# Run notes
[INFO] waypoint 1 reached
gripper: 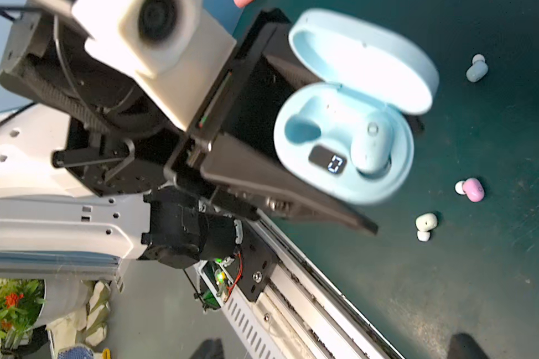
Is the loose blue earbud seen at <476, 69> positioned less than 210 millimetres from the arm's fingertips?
no
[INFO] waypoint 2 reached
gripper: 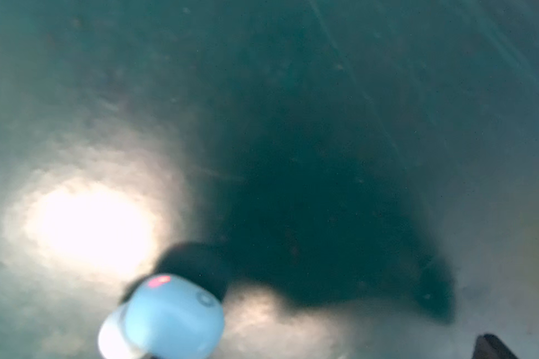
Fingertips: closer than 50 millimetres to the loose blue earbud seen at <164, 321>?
yes
